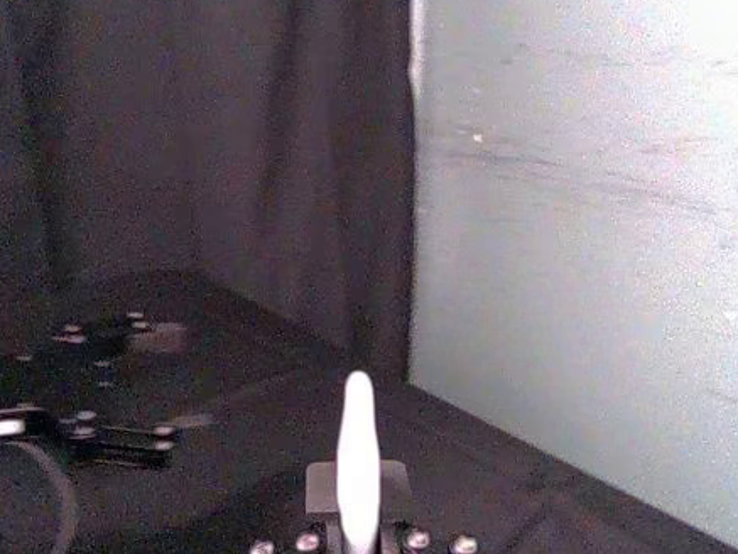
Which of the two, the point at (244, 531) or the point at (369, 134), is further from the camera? The point at (369, 134)
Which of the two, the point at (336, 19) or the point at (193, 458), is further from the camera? The point at (336, 19)
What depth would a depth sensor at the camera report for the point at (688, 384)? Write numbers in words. Seventy-six centimetres
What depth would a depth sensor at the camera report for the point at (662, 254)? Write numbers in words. Seventy-four centimetres
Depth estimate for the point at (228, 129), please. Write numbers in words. Eighty-five centimetres
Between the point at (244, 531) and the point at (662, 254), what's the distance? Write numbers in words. Fifty-four centimetres
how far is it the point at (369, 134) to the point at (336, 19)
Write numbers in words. Sixteen centimetres
